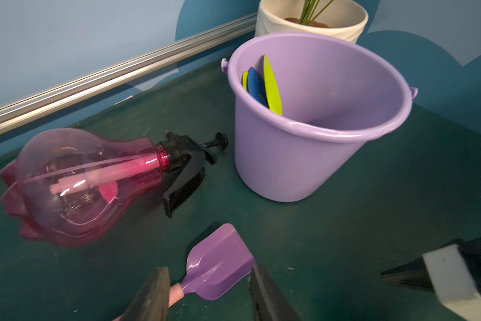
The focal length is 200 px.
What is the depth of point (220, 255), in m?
0.28
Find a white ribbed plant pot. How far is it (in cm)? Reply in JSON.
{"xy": [345, 16], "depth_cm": 41.5}
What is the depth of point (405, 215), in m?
0.33
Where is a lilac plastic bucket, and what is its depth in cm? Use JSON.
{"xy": [345, 93], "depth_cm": 31.3}
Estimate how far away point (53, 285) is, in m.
0.27
